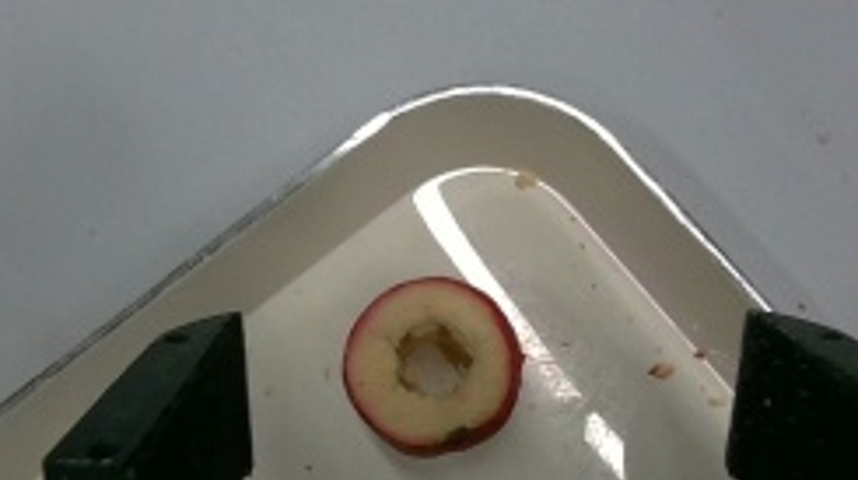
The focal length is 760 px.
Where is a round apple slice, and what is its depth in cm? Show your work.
Pixel: (432, 366)
Opposite edges: (344, 366), (520, 366)
Size in pixels = 520 - 344 = 176 px
True size ≈ 2.8 cm
Depth = focal length × true size / size in pixels = 760 × 2.8 / 176 = 12.1 cm
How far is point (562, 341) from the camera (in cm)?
13.9
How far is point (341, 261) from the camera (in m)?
0.15
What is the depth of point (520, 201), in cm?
14.5
